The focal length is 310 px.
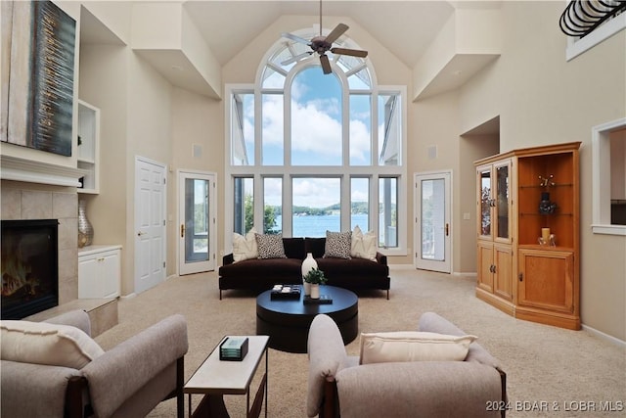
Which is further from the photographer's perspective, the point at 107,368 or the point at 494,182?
the point at 494,182

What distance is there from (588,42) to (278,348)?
4.47 m

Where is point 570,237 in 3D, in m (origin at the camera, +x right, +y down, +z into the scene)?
(3.02, 0.33, 3.62)

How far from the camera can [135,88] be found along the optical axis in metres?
4.81

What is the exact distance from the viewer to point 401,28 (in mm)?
6082

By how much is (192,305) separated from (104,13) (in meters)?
4.08

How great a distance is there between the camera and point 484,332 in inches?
130

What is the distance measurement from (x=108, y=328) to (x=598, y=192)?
17.8ft

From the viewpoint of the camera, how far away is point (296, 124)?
697cm

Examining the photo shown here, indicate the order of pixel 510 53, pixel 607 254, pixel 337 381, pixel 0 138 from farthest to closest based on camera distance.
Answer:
pixel 510 53
pixel 607 254
pixel 0 138
pixel 337 381

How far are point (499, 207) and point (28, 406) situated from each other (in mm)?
4807

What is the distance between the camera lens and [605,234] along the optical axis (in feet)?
10.3

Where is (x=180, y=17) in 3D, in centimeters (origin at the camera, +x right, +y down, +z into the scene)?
(-204, -295, 476)

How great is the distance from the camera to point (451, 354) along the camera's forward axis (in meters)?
1.32

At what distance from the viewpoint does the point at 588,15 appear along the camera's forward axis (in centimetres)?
332

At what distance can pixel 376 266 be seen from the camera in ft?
15.0

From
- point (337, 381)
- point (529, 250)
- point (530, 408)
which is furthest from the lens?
point (529, 250)

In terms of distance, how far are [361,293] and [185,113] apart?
5034mm

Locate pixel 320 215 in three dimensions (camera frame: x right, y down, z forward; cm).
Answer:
(17, 15, 698)

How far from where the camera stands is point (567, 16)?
3.54 meters

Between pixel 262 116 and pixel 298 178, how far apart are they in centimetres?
159

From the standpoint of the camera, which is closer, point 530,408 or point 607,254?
point 530,408

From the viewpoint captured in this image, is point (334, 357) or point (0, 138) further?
point (0, 138)
